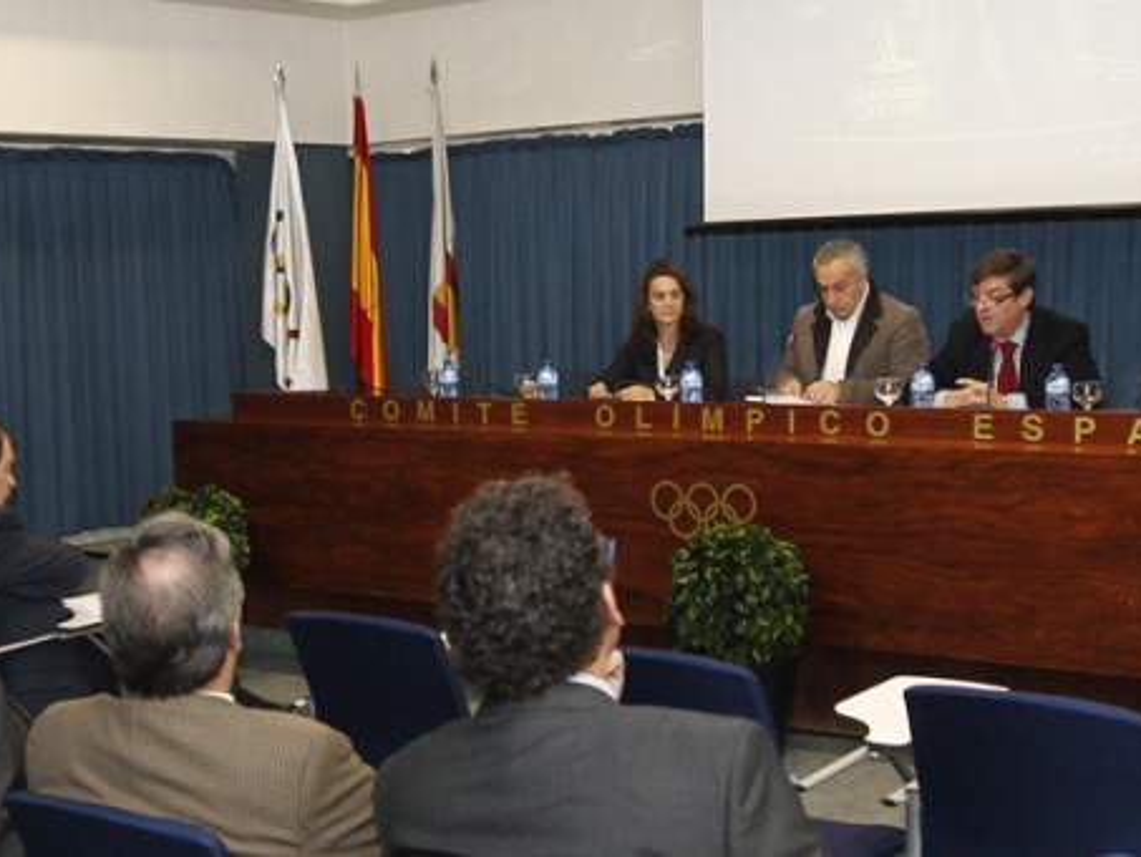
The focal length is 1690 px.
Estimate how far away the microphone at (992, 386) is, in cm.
555.1
